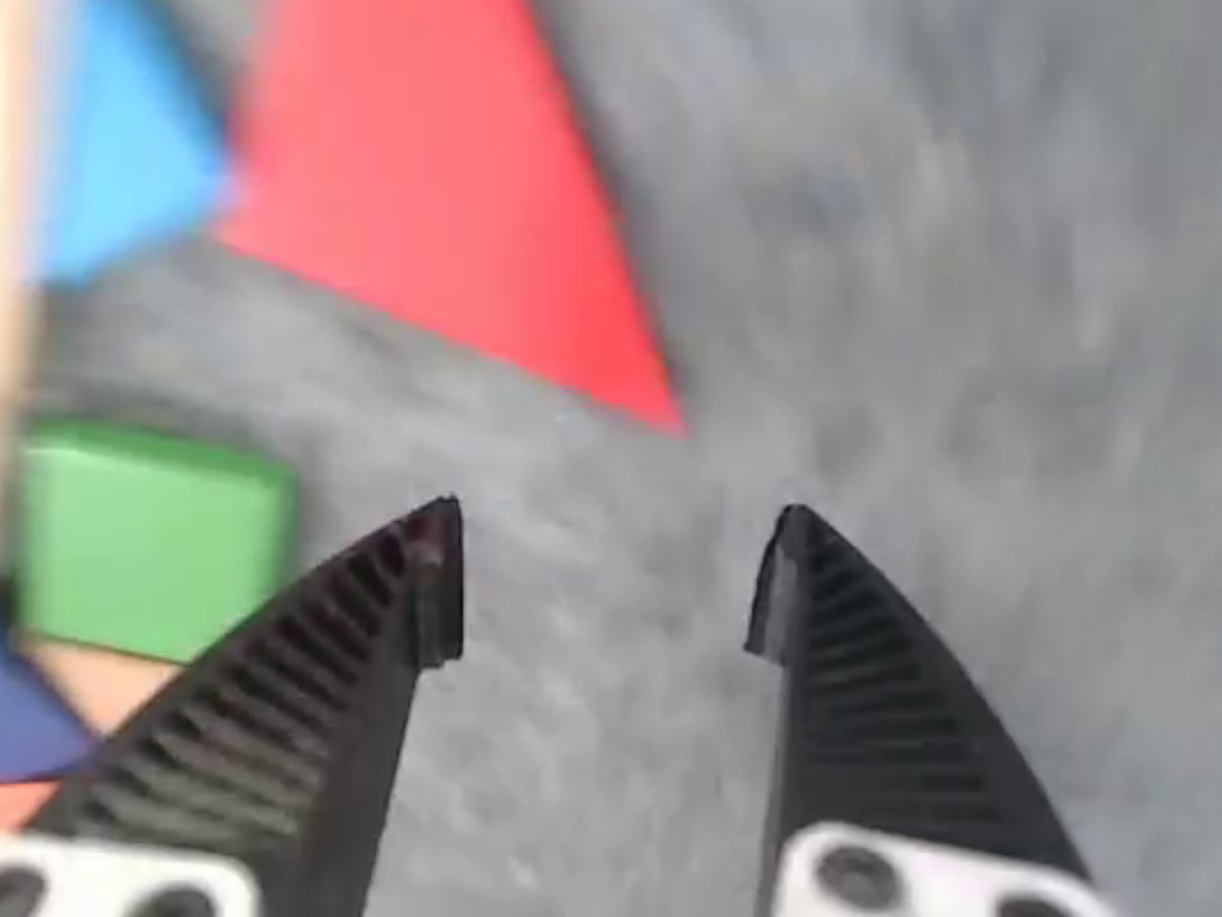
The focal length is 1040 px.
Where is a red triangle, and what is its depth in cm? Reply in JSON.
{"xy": [439, 184], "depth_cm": 14.5}
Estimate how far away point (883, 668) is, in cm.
9.6
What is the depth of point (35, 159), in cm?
14.0
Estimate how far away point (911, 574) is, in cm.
17.0
